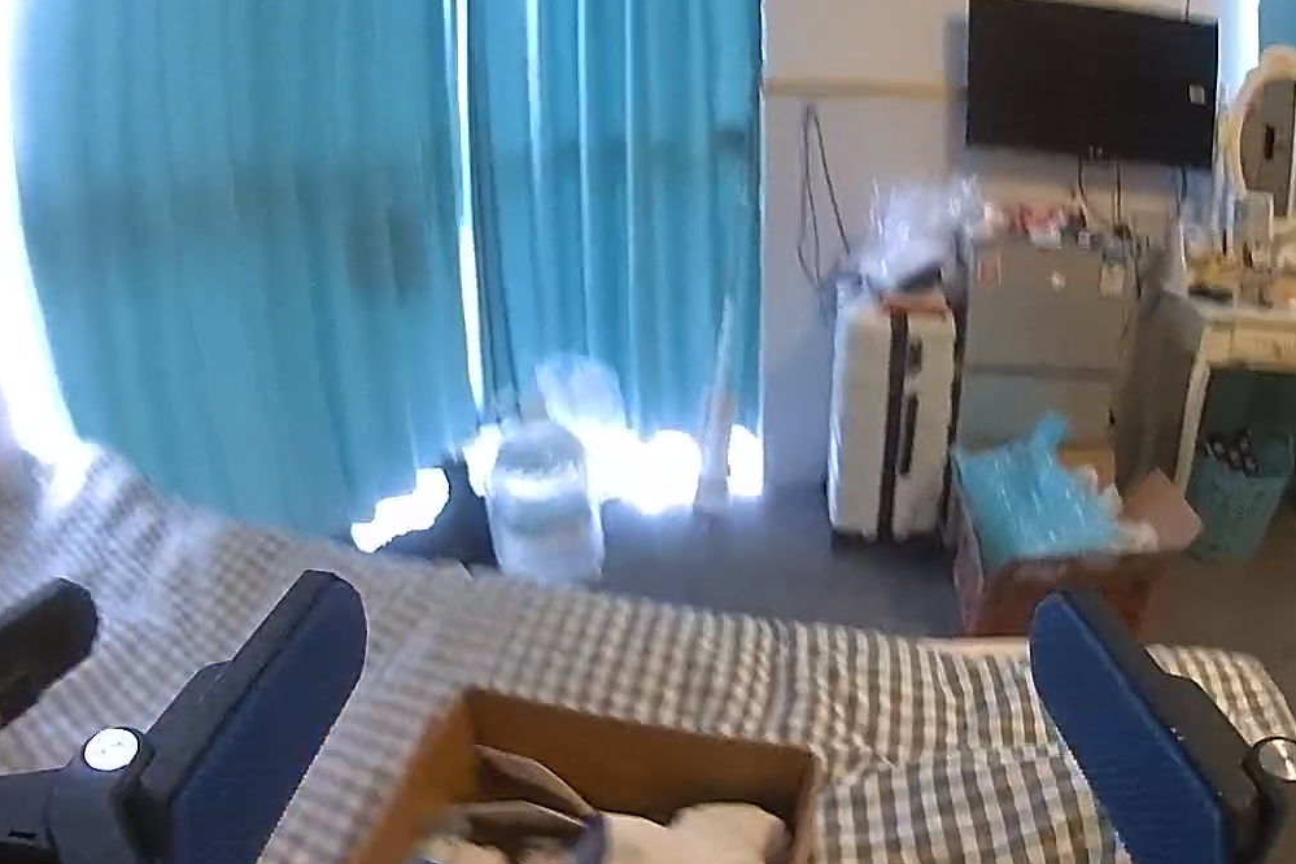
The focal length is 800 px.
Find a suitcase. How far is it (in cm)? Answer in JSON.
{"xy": [894, 360], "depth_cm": 181.2}
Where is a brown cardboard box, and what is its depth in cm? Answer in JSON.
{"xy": [620, 763], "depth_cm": 43.7}
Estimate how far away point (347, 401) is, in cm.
185.1
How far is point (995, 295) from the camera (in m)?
1.766
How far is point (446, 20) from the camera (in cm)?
215.4
